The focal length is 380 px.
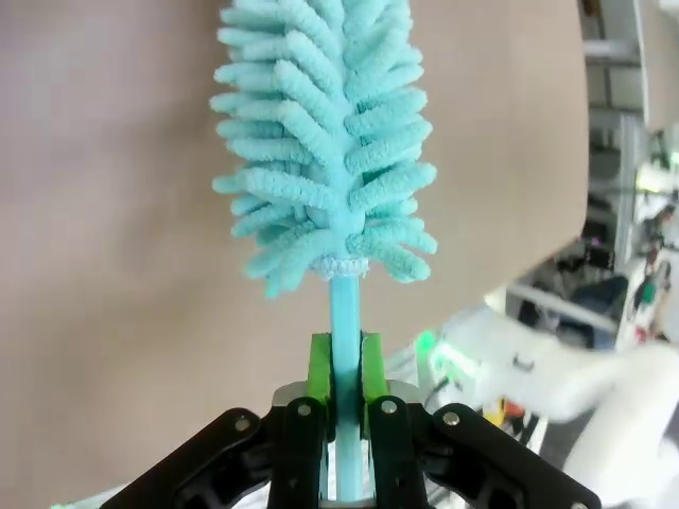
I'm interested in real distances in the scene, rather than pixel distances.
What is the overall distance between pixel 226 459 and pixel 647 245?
189.1cm

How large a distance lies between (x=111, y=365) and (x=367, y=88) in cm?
24.3

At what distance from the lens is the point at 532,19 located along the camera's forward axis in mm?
363

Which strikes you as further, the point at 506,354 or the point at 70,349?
the point at 506,354

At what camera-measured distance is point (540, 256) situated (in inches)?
19.38

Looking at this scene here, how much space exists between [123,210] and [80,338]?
9.2 centimetres

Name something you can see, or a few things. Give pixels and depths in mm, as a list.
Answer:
- teal duster (324,159): 103 mm

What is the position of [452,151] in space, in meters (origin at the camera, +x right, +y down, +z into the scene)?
(0.107, -0.104, 0.345)

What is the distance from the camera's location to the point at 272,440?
0.316 ft

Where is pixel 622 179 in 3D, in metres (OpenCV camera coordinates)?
(1.053, -0.300, 1.138)

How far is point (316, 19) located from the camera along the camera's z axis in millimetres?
95

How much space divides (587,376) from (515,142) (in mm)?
340

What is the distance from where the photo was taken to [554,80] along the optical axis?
0.414m

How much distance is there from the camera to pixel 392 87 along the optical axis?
0.106m

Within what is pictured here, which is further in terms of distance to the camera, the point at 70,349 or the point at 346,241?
the point at 70,349

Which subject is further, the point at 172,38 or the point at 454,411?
the point at 172,38

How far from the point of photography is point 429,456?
0.308ft

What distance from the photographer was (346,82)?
10.4cm
